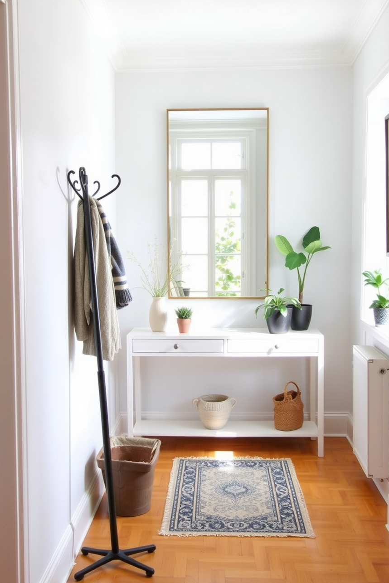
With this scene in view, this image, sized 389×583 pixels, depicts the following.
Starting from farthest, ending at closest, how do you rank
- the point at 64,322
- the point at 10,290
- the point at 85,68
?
the point at 85,68 > the point at 64,322 > the point at 10,290

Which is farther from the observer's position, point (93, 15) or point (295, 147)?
point (295, 147)

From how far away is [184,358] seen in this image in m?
3.90

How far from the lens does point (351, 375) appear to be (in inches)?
151

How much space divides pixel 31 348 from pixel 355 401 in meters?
1.99

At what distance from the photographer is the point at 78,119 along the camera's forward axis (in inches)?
103

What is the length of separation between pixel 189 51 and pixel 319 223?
144 centimetres

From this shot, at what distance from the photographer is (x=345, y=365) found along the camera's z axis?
3823mm

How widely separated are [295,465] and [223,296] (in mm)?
1191

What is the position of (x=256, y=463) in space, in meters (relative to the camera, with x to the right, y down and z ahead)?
(0.38, 1.05, 3.37)

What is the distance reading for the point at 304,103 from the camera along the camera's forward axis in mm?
3723

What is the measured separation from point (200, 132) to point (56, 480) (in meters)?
2.45

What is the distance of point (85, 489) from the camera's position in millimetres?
2706

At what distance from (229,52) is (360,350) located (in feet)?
6.90

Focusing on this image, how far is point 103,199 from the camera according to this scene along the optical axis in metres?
3.44

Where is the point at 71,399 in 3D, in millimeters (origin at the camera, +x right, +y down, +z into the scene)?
(-549, 482, 2475)

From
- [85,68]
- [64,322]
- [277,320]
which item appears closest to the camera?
[64,322]

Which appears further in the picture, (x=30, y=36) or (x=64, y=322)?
(x=64, y=322)

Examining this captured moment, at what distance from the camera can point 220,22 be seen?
123 inches

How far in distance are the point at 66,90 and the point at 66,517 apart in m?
1.84

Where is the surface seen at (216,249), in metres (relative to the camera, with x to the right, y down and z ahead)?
(0.15, -0.29, 3.76)

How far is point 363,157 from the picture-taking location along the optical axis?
3382mm
